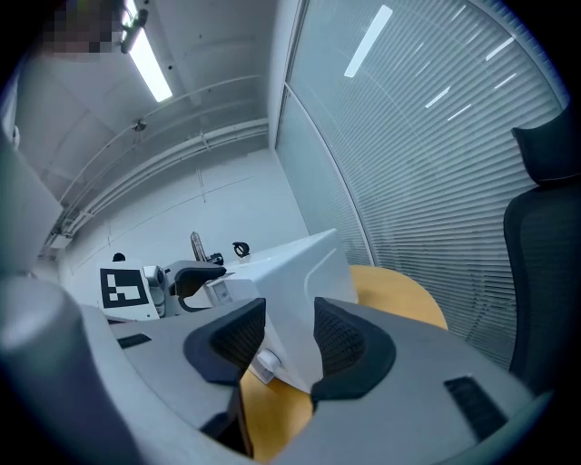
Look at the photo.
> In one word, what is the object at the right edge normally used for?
Sitting
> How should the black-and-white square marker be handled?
Keep it flat, clean and uncovered.
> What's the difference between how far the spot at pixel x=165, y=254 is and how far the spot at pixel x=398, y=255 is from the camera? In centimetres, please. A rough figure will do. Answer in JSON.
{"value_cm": 114}
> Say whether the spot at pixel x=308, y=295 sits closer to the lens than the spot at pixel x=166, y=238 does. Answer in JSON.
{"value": true}
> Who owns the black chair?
I can't tell from the photo who owns the chair.
